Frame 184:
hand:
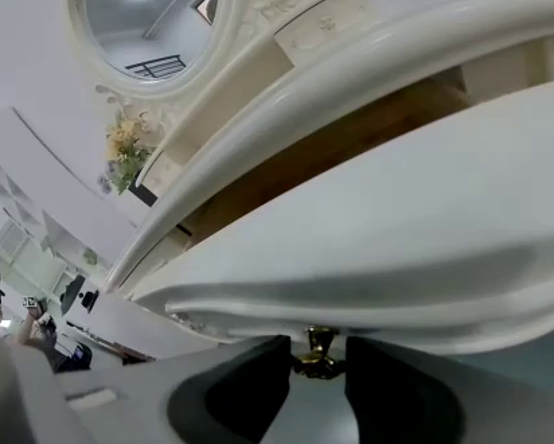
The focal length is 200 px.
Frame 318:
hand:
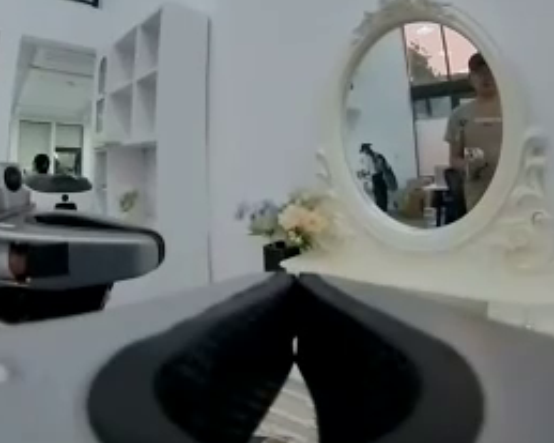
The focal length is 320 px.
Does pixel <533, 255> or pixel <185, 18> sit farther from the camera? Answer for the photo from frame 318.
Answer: pixel <185, 18>
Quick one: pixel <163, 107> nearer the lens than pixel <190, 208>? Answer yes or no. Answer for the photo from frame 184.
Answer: no
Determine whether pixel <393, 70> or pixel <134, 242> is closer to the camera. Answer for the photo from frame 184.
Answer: pixel <393, 70>
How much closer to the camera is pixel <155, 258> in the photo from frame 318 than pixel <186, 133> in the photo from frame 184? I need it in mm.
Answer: 312
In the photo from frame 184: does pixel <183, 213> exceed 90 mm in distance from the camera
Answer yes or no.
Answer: yes
